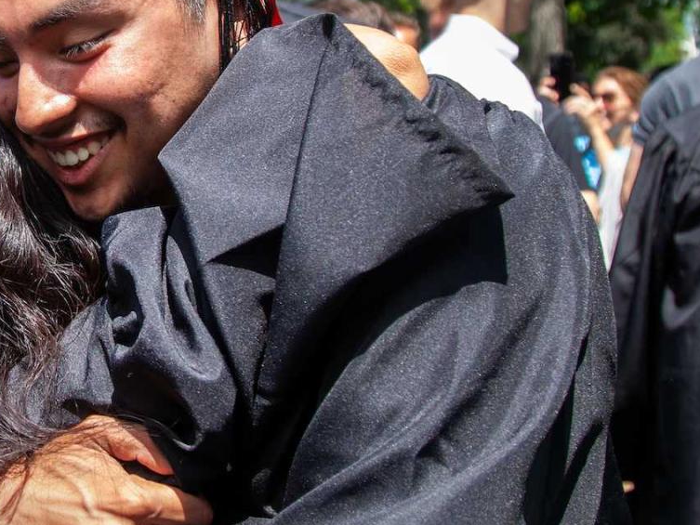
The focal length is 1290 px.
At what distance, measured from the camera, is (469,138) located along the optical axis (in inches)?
54.6

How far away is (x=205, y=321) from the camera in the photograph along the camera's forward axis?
128 centimetres

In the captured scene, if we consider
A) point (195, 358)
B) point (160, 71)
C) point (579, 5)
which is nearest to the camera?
point (195, 358)

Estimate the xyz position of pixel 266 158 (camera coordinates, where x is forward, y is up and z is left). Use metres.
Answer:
(1.30, 0.11, 0.08)

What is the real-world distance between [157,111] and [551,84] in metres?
4.90

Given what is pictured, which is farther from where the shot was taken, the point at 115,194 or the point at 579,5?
the point at 579,5

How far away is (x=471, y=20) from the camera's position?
13.6 feet

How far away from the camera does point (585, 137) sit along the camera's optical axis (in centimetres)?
749

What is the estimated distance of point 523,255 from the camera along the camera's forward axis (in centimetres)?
136

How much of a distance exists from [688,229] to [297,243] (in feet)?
8.29

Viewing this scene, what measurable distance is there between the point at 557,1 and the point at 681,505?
1362cm

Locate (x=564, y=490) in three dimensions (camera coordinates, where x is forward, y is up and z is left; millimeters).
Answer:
(1395, -240, -224)

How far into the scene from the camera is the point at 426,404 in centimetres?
126

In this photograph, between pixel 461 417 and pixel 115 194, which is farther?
pixel 115 194

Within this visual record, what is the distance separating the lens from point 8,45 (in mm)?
1495

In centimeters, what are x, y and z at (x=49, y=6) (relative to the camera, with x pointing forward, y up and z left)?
(144, 29, 34)

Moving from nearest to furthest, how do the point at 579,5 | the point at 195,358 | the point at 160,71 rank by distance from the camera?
1. the point at 195,358
2. the point at 160,71
3. the point at 579,5

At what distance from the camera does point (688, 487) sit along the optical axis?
3444 mm

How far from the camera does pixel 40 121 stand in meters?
1.46

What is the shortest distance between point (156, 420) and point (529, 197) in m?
0.46

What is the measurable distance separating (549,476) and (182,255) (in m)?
0.44

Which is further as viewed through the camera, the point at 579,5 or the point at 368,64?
the point at 579,5

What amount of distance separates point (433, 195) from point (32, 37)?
0.54 metres
